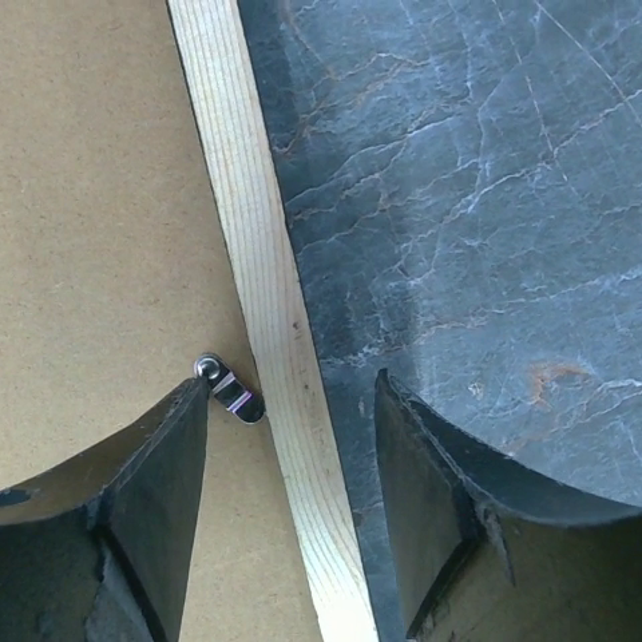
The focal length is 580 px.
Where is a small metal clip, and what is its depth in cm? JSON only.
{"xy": [234, 395], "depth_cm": 15.5}
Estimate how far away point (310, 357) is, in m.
0.14
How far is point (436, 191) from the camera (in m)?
0.15
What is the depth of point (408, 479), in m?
0.10
